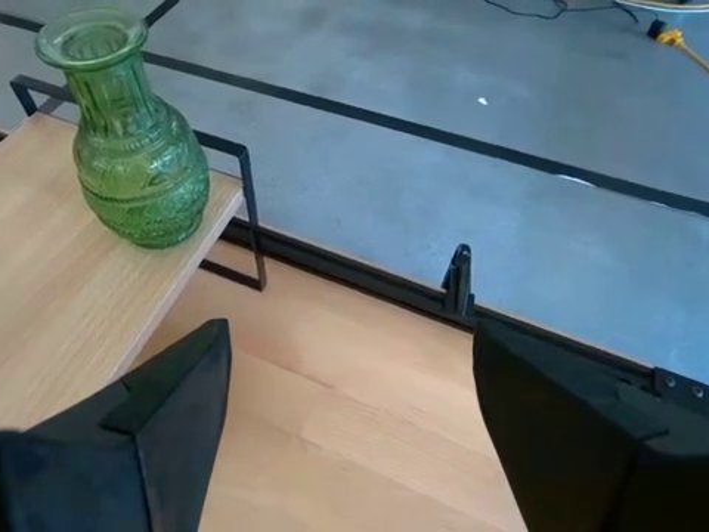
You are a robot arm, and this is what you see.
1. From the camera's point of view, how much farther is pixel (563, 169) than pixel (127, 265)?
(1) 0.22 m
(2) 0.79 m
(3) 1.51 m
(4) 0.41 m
(3) 1.51 m
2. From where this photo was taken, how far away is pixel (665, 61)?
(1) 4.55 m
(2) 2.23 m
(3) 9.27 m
(2) 2.23 m
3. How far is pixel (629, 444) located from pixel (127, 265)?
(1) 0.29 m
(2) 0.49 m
(1) 0.29 m
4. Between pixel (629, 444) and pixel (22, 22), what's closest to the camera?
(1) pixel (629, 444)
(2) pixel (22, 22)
(1) pixel (629, 444)
